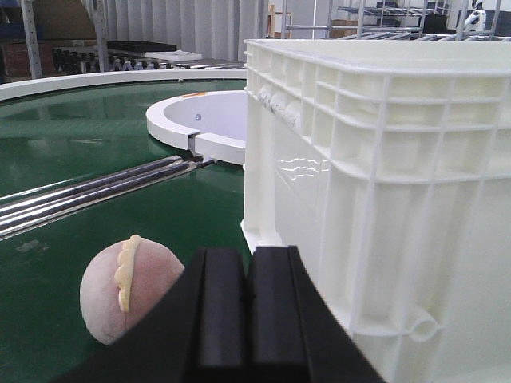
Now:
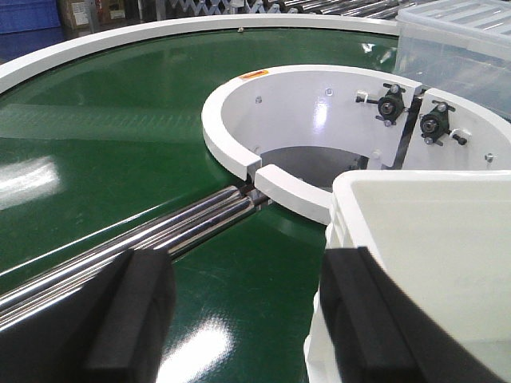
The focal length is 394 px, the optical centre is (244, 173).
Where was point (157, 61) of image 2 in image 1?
[103, 97]
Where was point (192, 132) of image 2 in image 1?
[137, 130]
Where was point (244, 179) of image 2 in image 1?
[185, 148]
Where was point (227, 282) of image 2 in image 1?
[172, 202]
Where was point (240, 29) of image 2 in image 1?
[180, 79]
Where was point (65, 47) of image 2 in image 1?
[14, 86]
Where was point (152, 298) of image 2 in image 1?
on the gripper
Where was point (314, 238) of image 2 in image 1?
hidden
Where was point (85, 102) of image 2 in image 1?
[33, 119]
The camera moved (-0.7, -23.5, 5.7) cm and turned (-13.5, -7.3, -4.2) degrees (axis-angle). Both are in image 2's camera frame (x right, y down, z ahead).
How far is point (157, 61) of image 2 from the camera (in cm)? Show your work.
Same point in image 1: (103, 97)
Lens distortion: small
Without the rotation = (103, 97) rotated by (13.5, 7.3, 4.2) degrees = (158, -10)
Shift in y = -10 − 61 = -71 px
Pixels from centre = -10 − 173 = -183 px
Depth = (focal length × move down − pixels from centre × move ahead) ÷ shift = (394 × (-23.5) − (-183) × 5.7) ÷ (-71) = (-9259 − (-1043.1)) ÷ (-71) = -8215.9 ÷ (-71) = 115.7 cm
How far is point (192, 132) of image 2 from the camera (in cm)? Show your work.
Same point in image 1: (137, 130)
Lens distortion: small
Without the rotation = (137, 130) rotated by (13.5, 7.3, 4.2) degrees = (192, 28)
Shift in y = 28 − 132 = -104 px
Pixels from centre = 28 − 173 = -145 px
Depth = (focal length × move down − pixels from centre × move ahead) ÷ shift = (394 × (-23.5) − (-145) × 5.7) ÷ (-104) = (-9259 − (-826.5)) ÷ (-104) = -8432.5 ÷ (-104) = 81.1 cm
